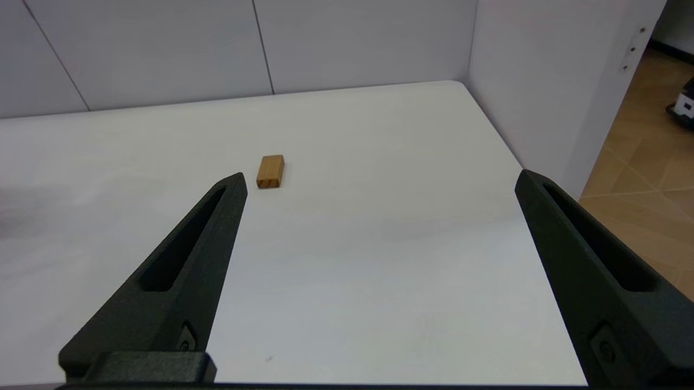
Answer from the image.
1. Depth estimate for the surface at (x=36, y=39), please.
61.6 centimetres.
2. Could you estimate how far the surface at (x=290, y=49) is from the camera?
63.2 centimetres.
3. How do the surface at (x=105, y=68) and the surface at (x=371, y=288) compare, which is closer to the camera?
The surface at (x=371, y=288).
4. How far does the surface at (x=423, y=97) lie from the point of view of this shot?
63.3 centimetres.
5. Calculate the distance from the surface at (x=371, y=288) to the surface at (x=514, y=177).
24.1 centimetres.
